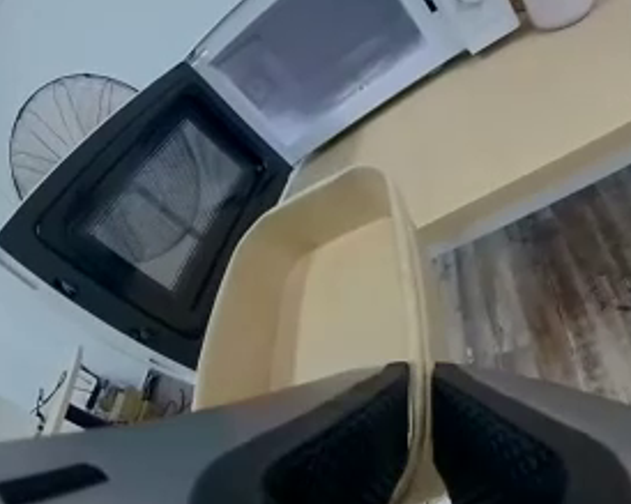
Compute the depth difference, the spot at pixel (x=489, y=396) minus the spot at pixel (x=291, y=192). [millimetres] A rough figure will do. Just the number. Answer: -498
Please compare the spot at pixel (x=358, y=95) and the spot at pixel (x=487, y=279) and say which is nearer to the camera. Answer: spot at pixel (x=358, y=95)
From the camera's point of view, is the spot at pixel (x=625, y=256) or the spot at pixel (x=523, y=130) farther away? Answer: spot at pixel (x=625, y=256)
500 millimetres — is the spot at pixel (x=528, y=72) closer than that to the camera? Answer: yes
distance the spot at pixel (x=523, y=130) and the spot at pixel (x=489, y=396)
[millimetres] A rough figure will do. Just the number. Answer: 286
